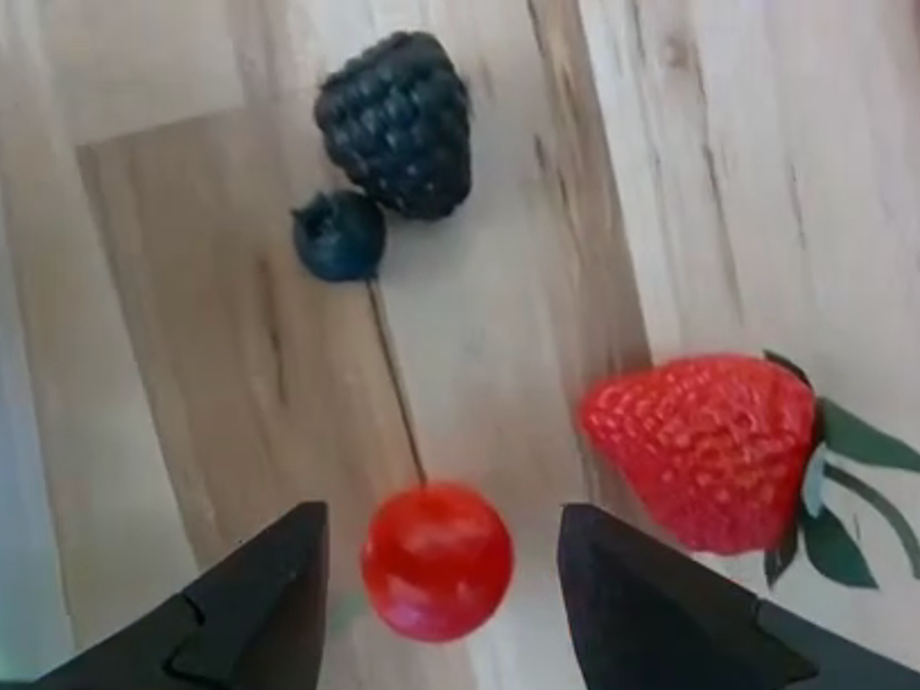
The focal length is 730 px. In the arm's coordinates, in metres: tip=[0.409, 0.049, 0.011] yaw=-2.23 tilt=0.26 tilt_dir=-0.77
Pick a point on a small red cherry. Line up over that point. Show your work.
Small red cherry: pixel (435, 562)
Spot straight below the gripper: (458, 540)
Gap right in the image ≈ -0.004 m
Gap up in the image ≈ -0.003 m
Image right, in the arm's axes = (cos(yaw), sin(yaw)) = (cos(-2.23), sin(-2.23)) = (-0.612, -0.790)
Image up, in the arm's axes = (-sin(yaw), cos(yaw)) = (0.790, -0.612)
Move = gap right · image right + gap up · image up = -0.004 · (-0.612, -0.790) + (-0.003) · (0.790, -0.612) = (0.000, 0.005) m
Target = tip + move = (0.409, 0.049) + (0.000, 0.005) = (0.409, 0.054) m
Distance to move = √(0.000² + 0.005²) = 0.005 m
Lined up already (within 0.02 m)? 0.005 < 0.02, so yes
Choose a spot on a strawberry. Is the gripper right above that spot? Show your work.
Strawberry: pixel (704, 449)
Spot straight below the gripper: (458, 540)
Gap right in the image ≈ 0.035 m
Gap up in the image ≈ 0.015 m
Image right, in the arm's axes = (cos(yaw), sin(yaw)) = (cos(-2.23), sin(-2.23)) = (-0.612, -0.790)
Image up, in the arm's axes = (-sin(yaw), cos(yaw)) = (0.790, -0.612)
Move = gap right · image right + gap up · image up = 0.035 · (-0.612, -0.790) + 0.015 · (0.790, -0.612) = (-0.010, -0.037) m
Target = tip + move = (0.409, 0.049) + (-0.010, -0.037) = (0.399, 0.012) m
Distance to move = √((-0.010)² + (-0.037)²) = 0.038 m
Lined up (within 0.02 m)? 0.038 ≥ 0.02, so no
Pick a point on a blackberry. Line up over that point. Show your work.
Blackberry: pixel (396, 91)
Spot straight below the gripper: (458, 540)
Gap right in the image ≈ -0.010 m
Gap up in the image ≈ 0.065 m
Image right, in the arm's axes = (cos(yaw), sin(yaw)) = (cos(-2.23), sin(-2.23)) = (-0.612, -0.790)
Image up, in the arm's axes = (-sin(yaw), cos(yaw)) = (0.790, -0.612)
Move = gap right · image right + gap up · image up = -0.010 · (-0.612, -0.790) + 0.065 · (0.790, -0.612) = (0.057, -0.032) m
Target = tip + move = (0.409, 0.049) + (0.057, -0.032) = (0.466, 0.017) m
Distance to move = √(0.057² + (-0.032)²) = 0.065 m
Lined up already (within 0.02 m)? 0.065 ≥ 0.02, so no
